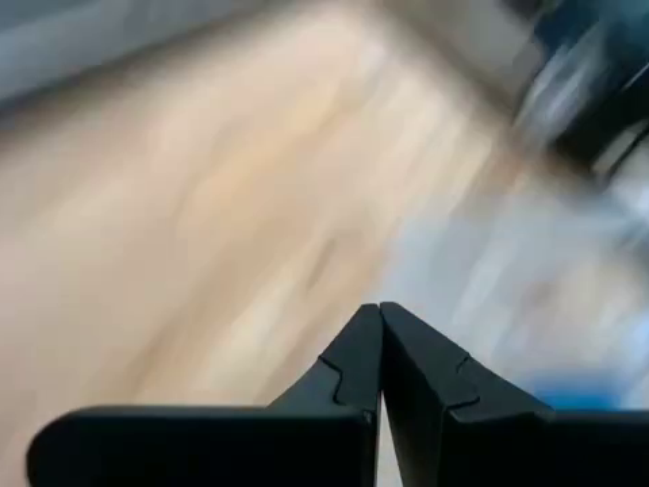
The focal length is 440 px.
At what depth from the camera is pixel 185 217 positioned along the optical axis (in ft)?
1.060

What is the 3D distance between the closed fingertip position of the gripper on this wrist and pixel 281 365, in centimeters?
20.4

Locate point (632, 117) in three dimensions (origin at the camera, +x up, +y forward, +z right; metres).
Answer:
(0.145, 0.485, 0.354)

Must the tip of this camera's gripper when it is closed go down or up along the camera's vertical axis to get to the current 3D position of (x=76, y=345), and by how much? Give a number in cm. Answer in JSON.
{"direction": "down", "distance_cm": 3.8}

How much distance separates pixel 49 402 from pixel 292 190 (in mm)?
229

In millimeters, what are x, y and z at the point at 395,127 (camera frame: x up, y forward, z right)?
(132, 496, 81)

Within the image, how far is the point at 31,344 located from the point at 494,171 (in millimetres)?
504

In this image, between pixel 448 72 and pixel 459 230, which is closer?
pixel 459 230

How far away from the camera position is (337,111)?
46.4 centimetres

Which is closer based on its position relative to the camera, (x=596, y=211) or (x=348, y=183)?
(x=348, y=183)

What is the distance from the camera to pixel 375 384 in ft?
0.211

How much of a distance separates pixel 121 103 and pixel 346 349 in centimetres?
34.1

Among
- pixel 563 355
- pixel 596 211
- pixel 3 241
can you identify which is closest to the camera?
pixel 3 241

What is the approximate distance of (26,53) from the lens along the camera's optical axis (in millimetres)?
329

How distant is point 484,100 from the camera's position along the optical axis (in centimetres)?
63.4

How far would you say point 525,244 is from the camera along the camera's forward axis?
496 millimetres

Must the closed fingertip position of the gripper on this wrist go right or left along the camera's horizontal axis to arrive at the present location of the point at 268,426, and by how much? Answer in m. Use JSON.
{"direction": "left", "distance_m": 0.019}

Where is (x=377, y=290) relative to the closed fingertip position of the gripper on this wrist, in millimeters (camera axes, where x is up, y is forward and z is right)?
(-19, 258, 31)

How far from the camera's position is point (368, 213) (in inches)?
16.07

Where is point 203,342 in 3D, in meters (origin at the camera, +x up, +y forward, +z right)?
(-0.064, 0.282, -0.077)

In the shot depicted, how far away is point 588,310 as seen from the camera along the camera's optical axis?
1.600 feet

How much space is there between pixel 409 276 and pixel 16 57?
1.139ft

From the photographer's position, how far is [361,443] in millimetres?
35

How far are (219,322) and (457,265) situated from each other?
0.243 metres

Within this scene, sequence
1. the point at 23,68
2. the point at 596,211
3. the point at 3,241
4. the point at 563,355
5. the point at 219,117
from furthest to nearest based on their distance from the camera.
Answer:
the point at 596,211, the point at 563,355, the point at 219,117, the point at 23,68, the point at 3,241

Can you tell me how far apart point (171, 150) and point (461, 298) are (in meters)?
0.284

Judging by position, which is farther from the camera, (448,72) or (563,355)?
(448,72)
